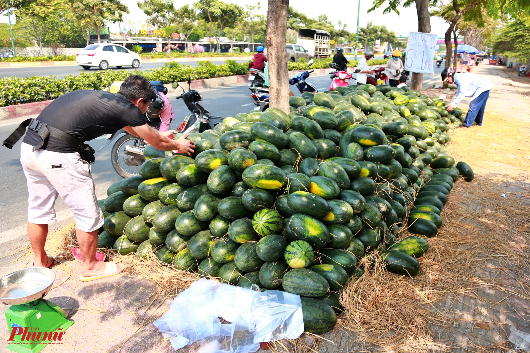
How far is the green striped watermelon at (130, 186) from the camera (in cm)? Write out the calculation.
Edges: (122, 180), (145, 180)
Physical span ≈ 24.7 cm
Span in the image = 145 - 122 = 23 px
Focal length ≈ 340 px
Depth = focal length · physical span / span in the image = 340 · 24.7 / 23 = 365.1 cm
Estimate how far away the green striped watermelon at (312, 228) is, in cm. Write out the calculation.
Edges: (290, 219), (329, 240)
Physical span ≈ 36.6 cm
Span in the image = √((329 - 290)² + (240 - 219)²) = 44 px
Depth = focal length · physical span / span in the image = 340 · 36.6 / 44 = 282.8 cm
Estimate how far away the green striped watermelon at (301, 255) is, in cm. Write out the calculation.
Edges: (284, 254), (314, 254)
Physical span ≈ 23.9 cm
Span in the image = 314 - 284 = 30 px
Depth = focal length · physical span / span in the image = 340 · 23.9 / 30 = 270.9 cm
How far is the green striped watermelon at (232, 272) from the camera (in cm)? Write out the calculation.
Edges: (233, 260), (223, 280)
Physical span ≈ 19.2 cm
Span in the image = √((233 - 223)² + (280 - 260)²) = 22 px
Depth = focal length · physical span / span in the image = 340 · 19.2 / 22 = 296.7 cm
